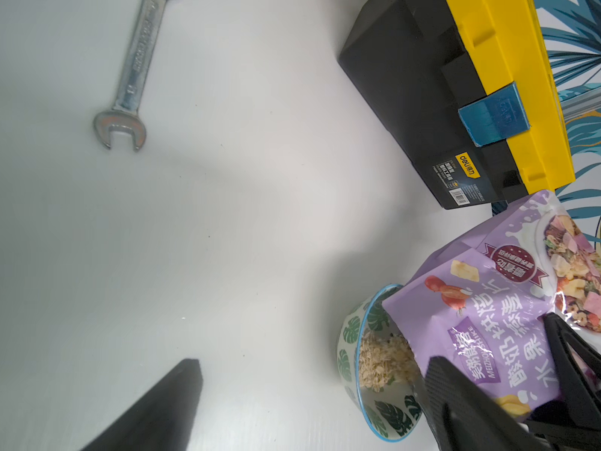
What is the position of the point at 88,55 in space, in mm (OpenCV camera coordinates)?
(-132, -100, 163)

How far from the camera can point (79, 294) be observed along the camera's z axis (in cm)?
14.5

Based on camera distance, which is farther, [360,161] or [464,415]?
[360,161]

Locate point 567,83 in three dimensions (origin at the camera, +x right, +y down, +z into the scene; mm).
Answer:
(641, -318, 570)

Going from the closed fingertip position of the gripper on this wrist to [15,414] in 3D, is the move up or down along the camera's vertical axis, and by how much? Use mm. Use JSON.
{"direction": "down", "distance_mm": 33}

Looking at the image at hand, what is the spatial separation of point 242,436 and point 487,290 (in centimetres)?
23.1

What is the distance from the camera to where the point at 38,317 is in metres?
0.13

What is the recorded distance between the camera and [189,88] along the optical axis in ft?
0.66

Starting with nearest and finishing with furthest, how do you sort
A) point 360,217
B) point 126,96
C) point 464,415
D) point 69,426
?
point 464,415
point 69,426
point 126,96
point 360,217

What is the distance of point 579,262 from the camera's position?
0.776 feet

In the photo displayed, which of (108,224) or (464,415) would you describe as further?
(108,224)

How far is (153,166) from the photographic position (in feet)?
0.58

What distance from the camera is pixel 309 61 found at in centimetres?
29.5

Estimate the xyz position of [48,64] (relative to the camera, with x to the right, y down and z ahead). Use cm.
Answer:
(-14.4, -8.6, 15.1)

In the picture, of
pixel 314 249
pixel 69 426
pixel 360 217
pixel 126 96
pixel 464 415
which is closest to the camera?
pixel 464 415

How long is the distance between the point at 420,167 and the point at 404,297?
0.26m

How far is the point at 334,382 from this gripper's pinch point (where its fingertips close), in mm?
179

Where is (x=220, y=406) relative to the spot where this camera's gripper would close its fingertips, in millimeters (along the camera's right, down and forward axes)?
(-61, 69, 85)

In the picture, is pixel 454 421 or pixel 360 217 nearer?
pixel 454 421

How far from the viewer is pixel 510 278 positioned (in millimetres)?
228

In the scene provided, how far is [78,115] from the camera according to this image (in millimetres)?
156

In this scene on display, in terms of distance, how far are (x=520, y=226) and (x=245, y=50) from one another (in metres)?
0.32

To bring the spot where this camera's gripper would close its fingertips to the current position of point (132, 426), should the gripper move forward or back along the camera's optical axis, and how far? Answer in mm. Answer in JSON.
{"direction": "back", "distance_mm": 30}

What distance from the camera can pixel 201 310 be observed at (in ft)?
0.60

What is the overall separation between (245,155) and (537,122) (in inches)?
13.47

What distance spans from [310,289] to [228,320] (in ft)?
0.27

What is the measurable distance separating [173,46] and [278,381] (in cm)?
26.2
